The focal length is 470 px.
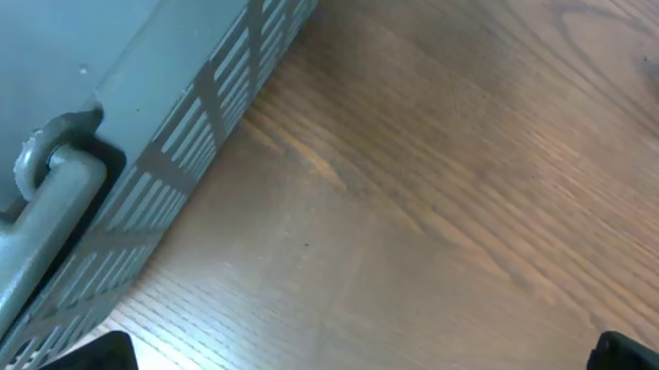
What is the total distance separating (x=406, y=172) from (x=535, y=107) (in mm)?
138

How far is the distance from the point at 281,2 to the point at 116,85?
0.102m

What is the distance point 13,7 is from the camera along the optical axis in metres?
0.376

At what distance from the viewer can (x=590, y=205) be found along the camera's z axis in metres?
0.409

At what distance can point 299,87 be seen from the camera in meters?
0.398

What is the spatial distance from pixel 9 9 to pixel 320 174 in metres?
0.269

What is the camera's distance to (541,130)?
0.415m

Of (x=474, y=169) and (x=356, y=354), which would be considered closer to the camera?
(x=356, y=354)

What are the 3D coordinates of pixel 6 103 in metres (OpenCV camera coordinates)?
(-0.240, -0.061, 0.364)

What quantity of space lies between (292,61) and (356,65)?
0.054 metres

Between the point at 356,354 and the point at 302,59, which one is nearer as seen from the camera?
the point at 356,354

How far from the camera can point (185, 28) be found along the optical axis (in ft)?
0.530

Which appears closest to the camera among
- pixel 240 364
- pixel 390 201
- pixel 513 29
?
pixel 240 364

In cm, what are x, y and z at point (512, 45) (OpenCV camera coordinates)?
(16.9, -12.9, 42.4)

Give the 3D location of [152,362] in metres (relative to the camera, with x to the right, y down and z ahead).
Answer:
(-0.132, 0.132, 0.355)

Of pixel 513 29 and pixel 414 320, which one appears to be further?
pixel 513 29

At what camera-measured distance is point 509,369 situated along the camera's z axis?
0.380 metres

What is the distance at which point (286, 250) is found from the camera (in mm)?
377

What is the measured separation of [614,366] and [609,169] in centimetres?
39.8

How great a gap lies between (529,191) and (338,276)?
0.185 m

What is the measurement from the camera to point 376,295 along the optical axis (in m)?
0.378

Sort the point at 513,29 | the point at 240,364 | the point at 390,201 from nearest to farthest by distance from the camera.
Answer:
1. the point at 240,364
2. the point at 390,201
3. the point at 513,29

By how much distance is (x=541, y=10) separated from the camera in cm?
43.3
